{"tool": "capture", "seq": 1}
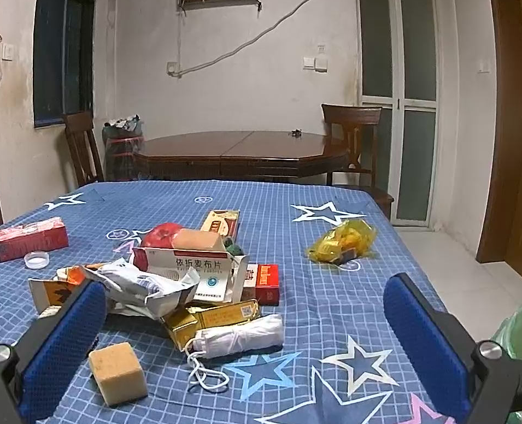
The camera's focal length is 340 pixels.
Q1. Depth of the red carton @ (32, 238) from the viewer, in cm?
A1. 45.6 centimetres

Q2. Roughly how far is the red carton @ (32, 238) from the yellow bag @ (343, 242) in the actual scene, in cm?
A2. 49.0 centimetres

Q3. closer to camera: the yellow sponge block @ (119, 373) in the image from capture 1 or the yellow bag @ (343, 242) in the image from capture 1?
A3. The yellow sponge block

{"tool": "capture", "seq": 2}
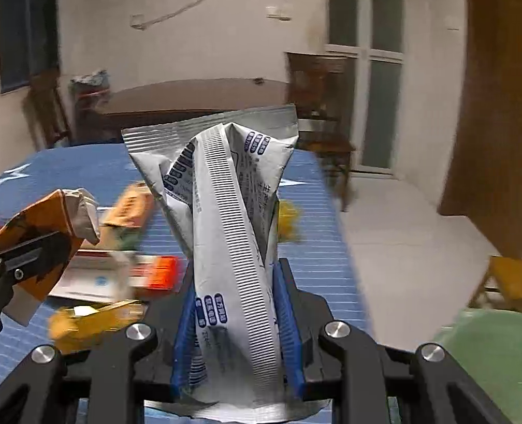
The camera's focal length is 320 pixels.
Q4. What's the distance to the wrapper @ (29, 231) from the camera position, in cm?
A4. 13.3 centimetres

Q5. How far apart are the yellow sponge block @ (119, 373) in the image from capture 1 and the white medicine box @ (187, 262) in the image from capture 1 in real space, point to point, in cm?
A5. 16.1 centimetres

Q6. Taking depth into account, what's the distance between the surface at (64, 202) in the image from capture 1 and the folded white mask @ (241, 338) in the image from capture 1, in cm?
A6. 65.7 centimetres

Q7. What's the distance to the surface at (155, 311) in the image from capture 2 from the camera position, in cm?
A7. 8.8 centimetres

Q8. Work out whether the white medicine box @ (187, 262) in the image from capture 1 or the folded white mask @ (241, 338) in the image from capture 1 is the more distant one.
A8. The white medicine box

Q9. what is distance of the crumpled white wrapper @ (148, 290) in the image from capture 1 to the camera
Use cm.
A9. 29.0 centimetres

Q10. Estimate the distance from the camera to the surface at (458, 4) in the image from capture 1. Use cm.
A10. 182.9 centimetres

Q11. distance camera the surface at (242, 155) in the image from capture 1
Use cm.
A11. 131.1 centimetres

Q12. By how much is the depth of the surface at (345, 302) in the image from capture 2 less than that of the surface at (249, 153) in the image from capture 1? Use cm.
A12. 105.3 centimetres

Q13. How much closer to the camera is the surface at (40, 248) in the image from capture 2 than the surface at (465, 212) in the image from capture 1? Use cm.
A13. 197.3 centimetres

